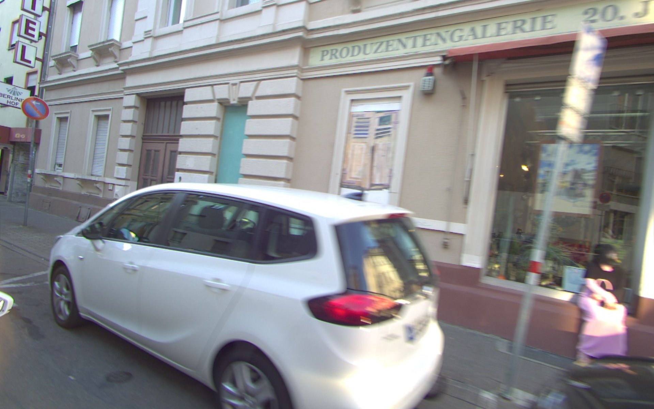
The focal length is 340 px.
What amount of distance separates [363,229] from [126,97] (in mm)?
10495

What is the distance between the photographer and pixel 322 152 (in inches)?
258

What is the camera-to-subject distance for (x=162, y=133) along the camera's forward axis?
9.50 m

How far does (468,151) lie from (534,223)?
437 inches

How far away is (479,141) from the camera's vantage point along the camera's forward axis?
16.7 ft

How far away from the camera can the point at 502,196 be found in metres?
5.44

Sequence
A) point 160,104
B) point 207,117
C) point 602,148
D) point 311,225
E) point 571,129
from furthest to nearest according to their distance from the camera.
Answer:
point 160,104, point 207,117, point 602,148, point 571,129, point 311,225

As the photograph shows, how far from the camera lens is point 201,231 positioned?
2.76 metres

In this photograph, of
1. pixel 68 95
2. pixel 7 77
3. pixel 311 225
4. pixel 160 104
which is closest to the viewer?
pixel 311 225

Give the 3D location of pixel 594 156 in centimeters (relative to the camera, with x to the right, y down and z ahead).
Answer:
(386, -80, 488)

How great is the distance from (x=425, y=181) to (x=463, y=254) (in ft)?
4.08

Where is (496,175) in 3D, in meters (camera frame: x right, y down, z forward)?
(2.61, -0.57, 5.20)

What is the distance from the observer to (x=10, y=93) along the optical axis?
13137 millimetres

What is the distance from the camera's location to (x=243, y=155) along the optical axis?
24.9ft

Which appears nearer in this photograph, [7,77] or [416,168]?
[416,168]

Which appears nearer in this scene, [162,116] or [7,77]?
[162,116]

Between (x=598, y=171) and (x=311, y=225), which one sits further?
(x=598, y=171)

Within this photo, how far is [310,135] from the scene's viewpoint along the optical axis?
6.71 metres

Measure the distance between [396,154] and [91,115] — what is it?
35.8ft

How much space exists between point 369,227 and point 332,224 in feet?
0.82

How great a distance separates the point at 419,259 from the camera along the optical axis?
251 cm

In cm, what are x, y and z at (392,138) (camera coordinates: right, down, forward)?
(111, -127, 588)

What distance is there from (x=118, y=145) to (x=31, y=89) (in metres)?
9.07
